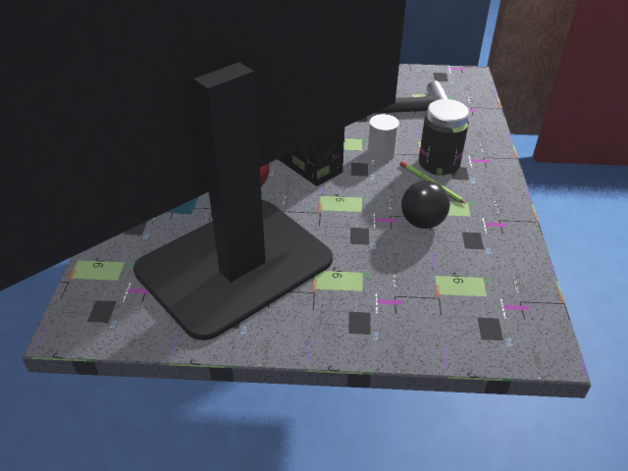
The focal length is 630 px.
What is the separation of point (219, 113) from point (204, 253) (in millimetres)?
248

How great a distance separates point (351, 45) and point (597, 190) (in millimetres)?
1474

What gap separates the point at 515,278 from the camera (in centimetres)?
81.2

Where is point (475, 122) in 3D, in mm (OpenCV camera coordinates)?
(280, -197, 1091)

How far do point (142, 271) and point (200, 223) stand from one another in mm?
120

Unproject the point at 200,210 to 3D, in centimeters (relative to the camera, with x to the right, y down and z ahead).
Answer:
(-16.3, -3.6, 90.8)

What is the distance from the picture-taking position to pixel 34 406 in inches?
54.16

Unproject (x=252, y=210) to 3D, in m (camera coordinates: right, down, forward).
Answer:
(-0.072, -0.030, 0.745)

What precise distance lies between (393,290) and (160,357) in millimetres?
294

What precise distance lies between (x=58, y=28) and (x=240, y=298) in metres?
0.37

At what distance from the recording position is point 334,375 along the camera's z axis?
706mm

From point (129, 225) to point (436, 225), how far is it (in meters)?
0.41

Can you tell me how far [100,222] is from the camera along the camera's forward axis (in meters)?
0.64

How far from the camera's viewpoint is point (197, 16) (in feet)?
1.94

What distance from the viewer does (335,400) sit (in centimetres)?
139.0

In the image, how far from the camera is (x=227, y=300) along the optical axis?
0.77 metres

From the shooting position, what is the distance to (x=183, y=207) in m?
0.89

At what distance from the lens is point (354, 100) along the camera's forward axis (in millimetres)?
807
